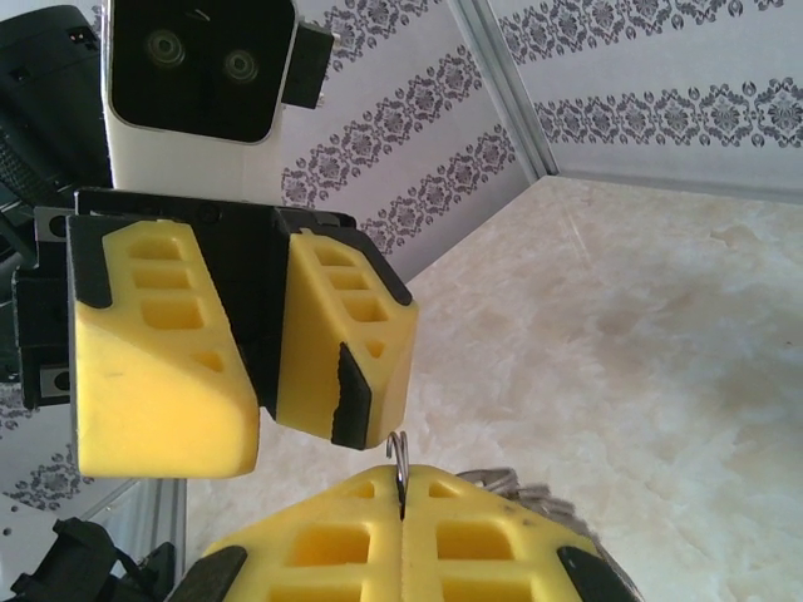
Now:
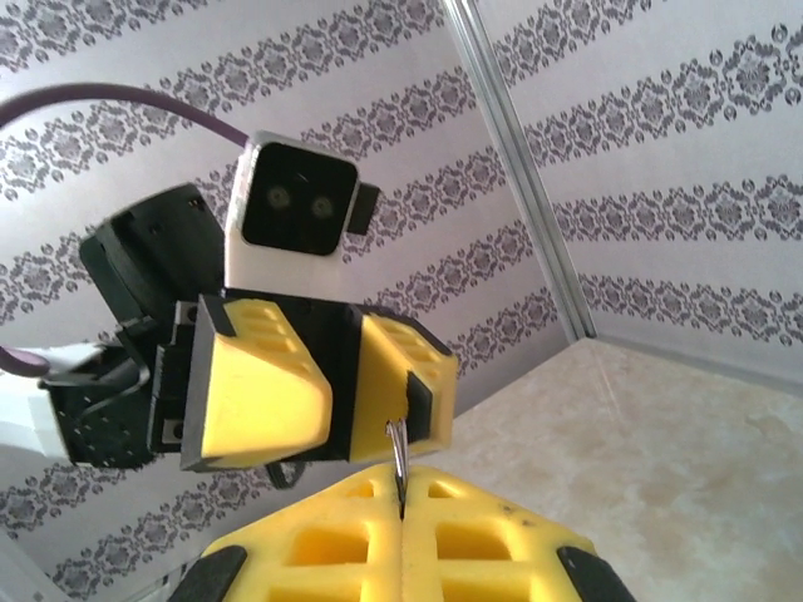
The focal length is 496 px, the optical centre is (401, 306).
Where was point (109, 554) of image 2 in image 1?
hidden
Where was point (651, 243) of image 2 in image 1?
[611, 48]
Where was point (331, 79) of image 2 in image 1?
out of view
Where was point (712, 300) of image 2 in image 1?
[678, 107]
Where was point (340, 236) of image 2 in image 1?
moved
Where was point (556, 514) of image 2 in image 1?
[515, 357]
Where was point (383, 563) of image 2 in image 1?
on the gripper
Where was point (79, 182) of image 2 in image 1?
out of view
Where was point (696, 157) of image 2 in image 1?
out of view
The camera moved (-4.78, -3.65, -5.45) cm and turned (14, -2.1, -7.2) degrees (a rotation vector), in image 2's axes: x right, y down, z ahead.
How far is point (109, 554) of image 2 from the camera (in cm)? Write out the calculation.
In image 1: hidden, so can't triangulate
Depth by eye ≈ 72.0 cm
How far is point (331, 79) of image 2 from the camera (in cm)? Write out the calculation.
In image 1: out of view, so can't triangulate
Depth by eye ≈ 73.7 cm
